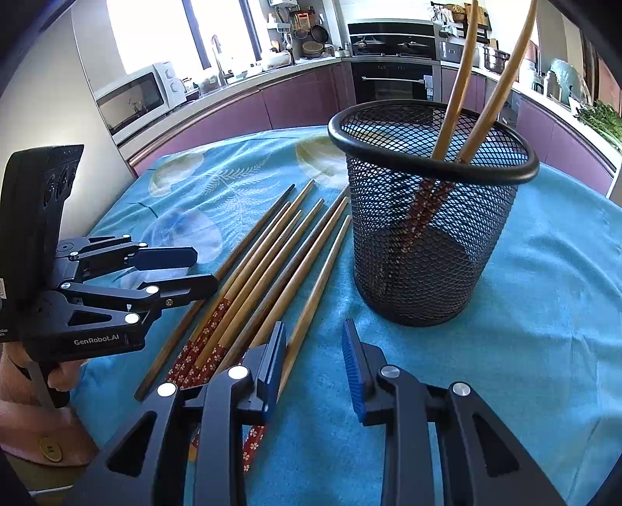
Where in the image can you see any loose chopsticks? [272, 269]
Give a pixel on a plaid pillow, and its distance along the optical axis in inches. Not found
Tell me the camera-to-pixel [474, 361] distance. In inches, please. 4.0 inches
